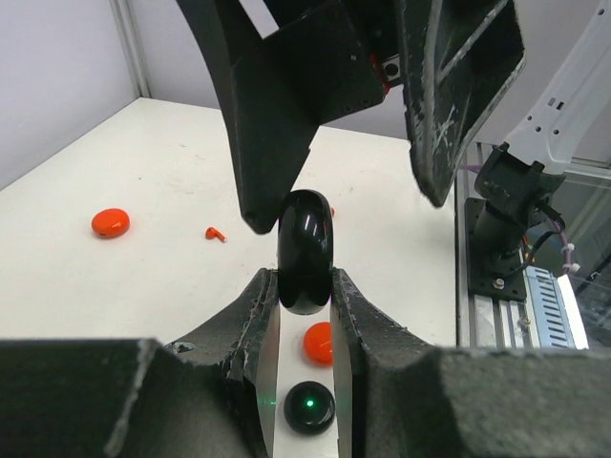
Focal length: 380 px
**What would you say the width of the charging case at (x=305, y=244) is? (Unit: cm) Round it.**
It's about 2 centimetres across.

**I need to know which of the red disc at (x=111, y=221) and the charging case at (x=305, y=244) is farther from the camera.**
The red disc is the farther one.

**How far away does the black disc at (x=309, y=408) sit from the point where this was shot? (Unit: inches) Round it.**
13 inches from the camera.

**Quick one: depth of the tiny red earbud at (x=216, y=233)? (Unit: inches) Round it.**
Roughly 21 inches.

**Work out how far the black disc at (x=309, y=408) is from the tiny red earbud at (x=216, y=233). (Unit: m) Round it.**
0.28 metres or so.

